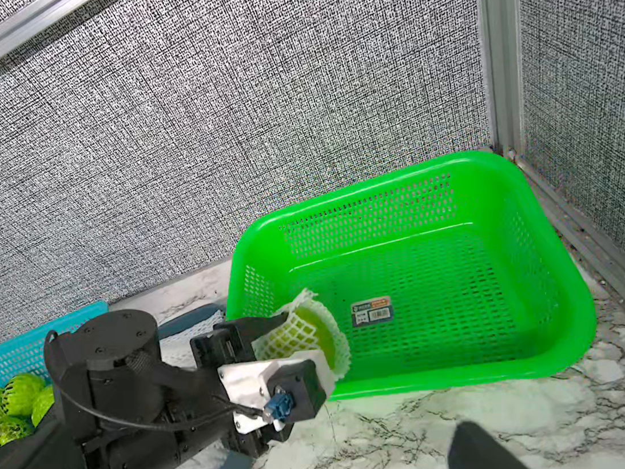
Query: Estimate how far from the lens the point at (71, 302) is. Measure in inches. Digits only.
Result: 30.5
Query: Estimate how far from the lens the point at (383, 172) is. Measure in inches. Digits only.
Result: 25.9
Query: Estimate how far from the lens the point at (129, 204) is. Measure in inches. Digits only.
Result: 25.4
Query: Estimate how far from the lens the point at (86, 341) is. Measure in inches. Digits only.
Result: 9.4
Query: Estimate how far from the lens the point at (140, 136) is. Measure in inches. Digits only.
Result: 22.6
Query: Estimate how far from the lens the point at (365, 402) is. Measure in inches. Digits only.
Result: 18.7
